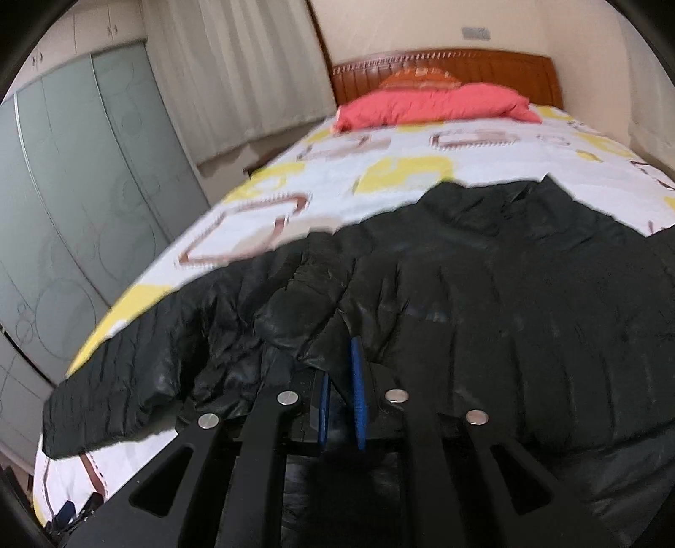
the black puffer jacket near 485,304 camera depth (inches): 6.4
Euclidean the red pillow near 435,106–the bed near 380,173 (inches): 26.3
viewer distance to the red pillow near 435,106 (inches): 31.6
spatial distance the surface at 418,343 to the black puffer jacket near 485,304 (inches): 2.4
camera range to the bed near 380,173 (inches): 18.4
